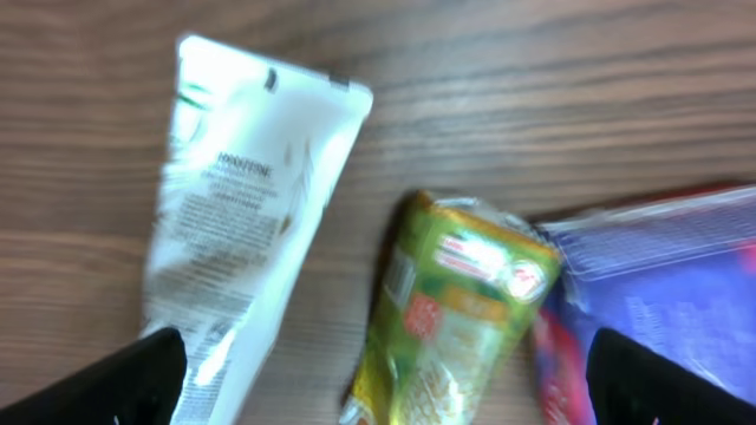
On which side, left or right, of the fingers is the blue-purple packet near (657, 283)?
For alignment with the blue-purple packet near (657, 283), the direction of travel is right.

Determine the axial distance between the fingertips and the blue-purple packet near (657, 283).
Measured along the approach axis, the fingertips are short of the blue-purple packet near (657, 283) by 3.6 centimetres.

